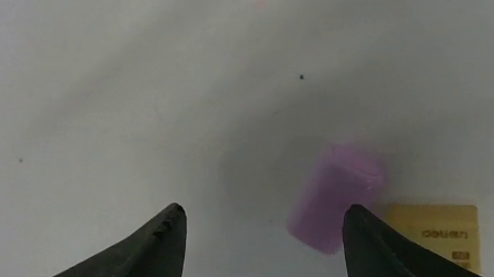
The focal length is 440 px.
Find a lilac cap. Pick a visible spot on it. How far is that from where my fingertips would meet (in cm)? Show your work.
Where the fingertips would meet: at (264, 214), depth ≈ 14.9 cm
Lilac cap: at (347, 178), depth ≈ 15.5 cm
Forward = object depth - fingertip depth = 15.5 - 14.9 = 0.6 cm
Right of the fingertips ≈ 2.9 cm
Down from the fingertips ≈ -1.2 cm
Distance = √(forward² + right² + down²) = √(0.6² + 2.9² + (-1.2)²) = 3.2 cm
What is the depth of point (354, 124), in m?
0.159
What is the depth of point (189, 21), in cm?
16.8
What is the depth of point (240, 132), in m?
0.179
